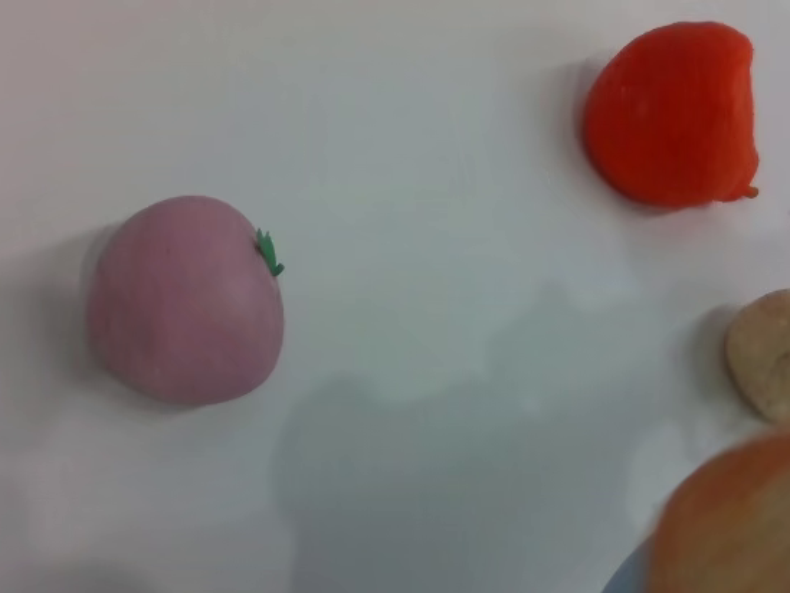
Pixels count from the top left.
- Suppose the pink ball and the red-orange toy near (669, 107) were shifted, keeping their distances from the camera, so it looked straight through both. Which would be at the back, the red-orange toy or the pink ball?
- the red-orange toy
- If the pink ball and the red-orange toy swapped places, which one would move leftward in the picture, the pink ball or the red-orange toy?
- the red-orange toy
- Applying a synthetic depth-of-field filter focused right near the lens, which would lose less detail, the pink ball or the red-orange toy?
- the pink ball
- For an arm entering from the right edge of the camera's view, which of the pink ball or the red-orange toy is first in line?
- the red-orange toy
